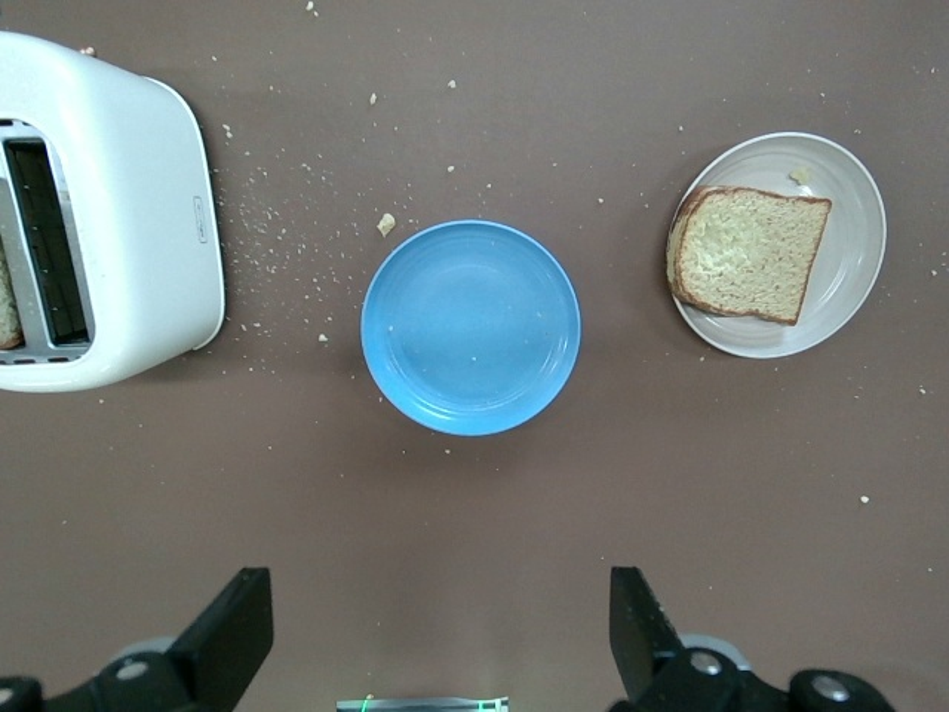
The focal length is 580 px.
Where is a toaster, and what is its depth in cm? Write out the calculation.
Pixel: (110, 270)
Edges: (111, 66), (111, 381)
Size in the image = 381 - 66 = 315 px
Actual size ≈ 21.3 cm
Depth = focal length · actual size / size in the image = 580 · 21.3 / 315 = 39.2 cm
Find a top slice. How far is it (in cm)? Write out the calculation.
Pixel: (743, 244)
Edges: (735, 315), (755, 188)
Size in the image = √((755 - 735)² + (315 - 188)²) = 129 px
Actual size ≈ 10.8 cm
Depth = focal length · actual size / size in the image = 580 · 10.8 / 129 = 48.6 cm
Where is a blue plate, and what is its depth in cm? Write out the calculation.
Pixel: (472, 310)
Edges: (373, 279), (567, 376)
Size in the image = √((567 - 373)² + (376 - 279)²) = 217 px
Actual size ≈ 19.6 cm
Depth = focal length · actual size / size in the image = 580 · 19.6 / 217 = 52.4 cm
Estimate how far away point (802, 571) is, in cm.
61.6
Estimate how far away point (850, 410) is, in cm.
57.0
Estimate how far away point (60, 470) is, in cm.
56.8
